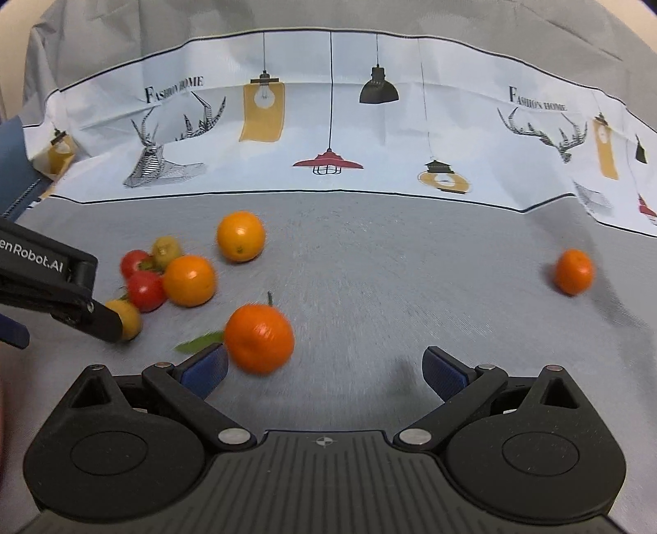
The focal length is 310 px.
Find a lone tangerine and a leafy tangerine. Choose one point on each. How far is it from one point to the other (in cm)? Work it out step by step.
Lone tangerine: pixel (574, 272), depth ≈ 19.4 cm
Leafy tangerine: pixel (260, 339), depth ≈ 15.2 cm
Offset in the image plane ≈ 24.1 cm
Depth offset = 19.4 - 15.2 = 4.2 cm
Straight-line distance = √(offset in the image plane² + depth offset²) = √(24.1² + 4.2²) = 24.5 cm
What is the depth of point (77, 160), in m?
0.386
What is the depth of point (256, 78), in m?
0.371
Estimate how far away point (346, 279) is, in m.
0.217
